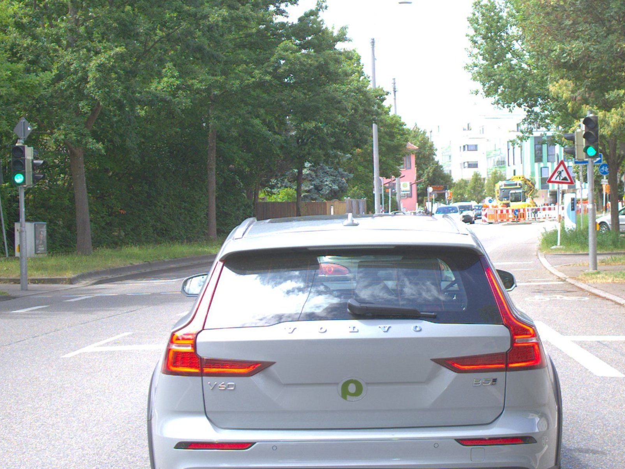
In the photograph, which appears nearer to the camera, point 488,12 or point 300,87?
point 488,12

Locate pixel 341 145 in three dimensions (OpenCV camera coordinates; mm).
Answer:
(1298, -3876, 59090)

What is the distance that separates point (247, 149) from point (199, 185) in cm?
368

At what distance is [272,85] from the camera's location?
163 ft

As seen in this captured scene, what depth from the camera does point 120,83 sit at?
33.6m

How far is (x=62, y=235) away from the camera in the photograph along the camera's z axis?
1849 inches

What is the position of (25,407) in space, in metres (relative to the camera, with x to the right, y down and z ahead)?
(-2.38, 1.42, 11.12)

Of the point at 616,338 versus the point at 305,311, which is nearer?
the point at 305,311

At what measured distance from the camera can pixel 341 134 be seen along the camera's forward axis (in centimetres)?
5953

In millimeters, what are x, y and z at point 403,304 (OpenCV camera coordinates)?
(487, 372, 7146)

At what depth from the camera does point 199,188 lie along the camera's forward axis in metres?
56.5

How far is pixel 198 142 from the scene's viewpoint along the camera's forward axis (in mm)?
54923

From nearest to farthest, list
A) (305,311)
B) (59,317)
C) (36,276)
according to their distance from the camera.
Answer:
(305,311) → (59,317) → (36,276)

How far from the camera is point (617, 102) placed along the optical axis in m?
31.8

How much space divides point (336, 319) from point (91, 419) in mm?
3528

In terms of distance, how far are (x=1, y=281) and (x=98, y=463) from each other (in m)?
25.3

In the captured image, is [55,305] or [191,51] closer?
[55,305]

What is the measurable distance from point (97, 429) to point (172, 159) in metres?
44.4

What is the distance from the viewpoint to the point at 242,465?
5.31 m

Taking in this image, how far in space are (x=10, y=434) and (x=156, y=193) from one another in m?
43.8

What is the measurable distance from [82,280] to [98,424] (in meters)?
22.7

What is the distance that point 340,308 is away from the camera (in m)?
7.31

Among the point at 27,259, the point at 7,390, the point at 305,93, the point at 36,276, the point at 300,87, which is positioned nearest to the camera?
the point at 7,390
